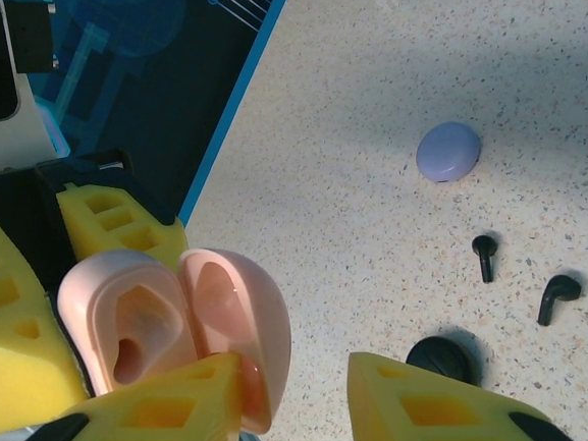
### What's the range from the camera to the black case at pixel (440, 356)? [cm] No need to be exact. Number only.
26

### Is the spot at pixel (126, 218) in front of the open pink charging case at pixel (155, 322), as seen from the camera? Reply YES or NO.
NO.

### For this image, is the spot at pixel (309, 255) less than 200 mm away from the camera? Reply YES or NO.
NO.

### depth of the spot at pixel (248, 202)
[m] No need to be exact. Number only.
0.55

